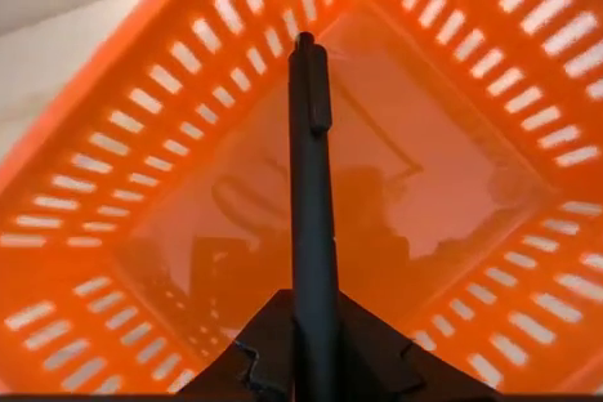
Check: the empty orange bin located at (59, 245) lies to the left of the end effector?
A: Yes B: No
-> A
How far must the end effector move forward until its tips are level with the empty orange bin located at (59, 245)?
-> 16 mm
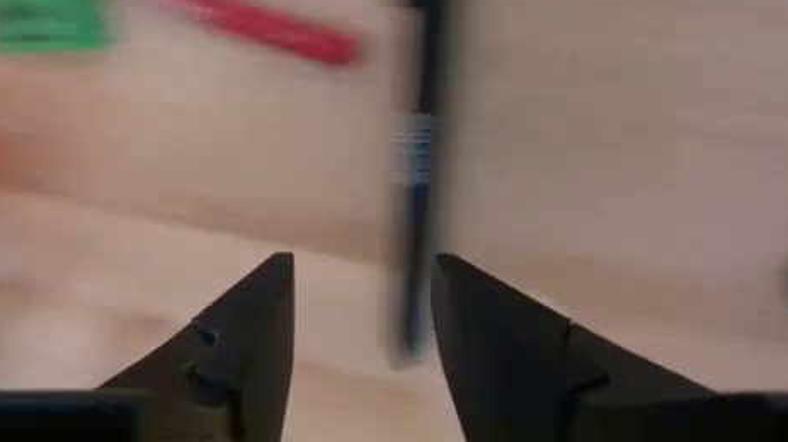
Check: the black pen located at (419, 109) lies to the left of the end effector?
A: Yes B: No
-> B
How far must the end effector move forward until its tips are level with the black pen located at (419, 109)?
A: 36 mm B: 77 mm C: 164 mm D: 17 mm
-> A
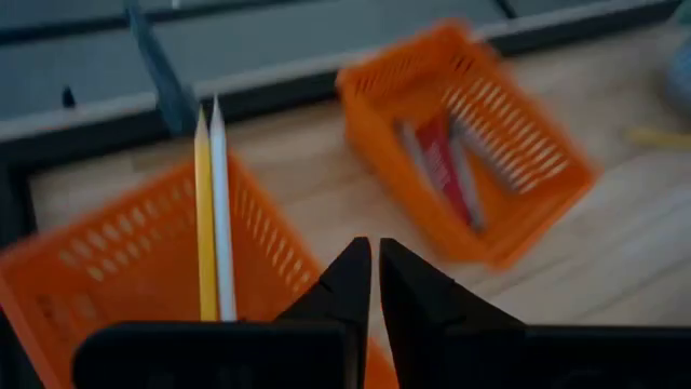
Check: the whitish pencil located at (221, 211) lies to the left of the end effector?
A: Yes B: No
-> A
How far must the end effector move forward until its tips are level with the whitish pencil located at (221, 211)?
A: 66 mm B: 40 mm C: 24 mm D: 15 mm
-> A
